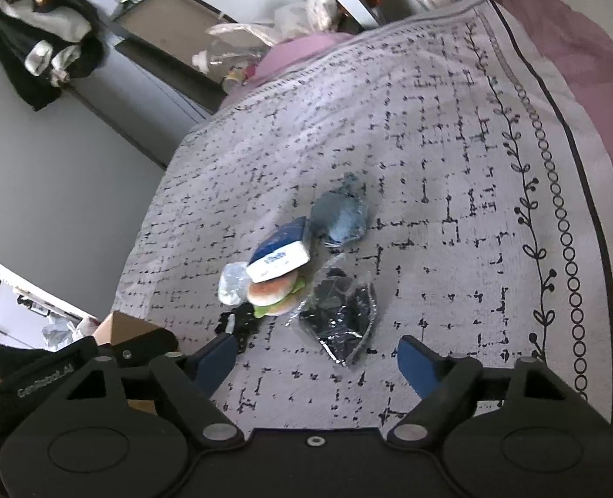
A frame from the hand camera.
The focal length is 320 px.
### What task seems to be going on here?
Picking up small items

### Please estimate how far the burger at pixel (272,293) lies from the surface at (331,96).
31.3 cm

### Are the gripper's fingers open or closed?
Open

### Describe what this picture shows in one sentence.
A black gripper with two blue-grey fingertips reaches over a patterned grey cloth holding a small pile of items, including a toy burger, a blue and white item and a dark item in clear plastic.

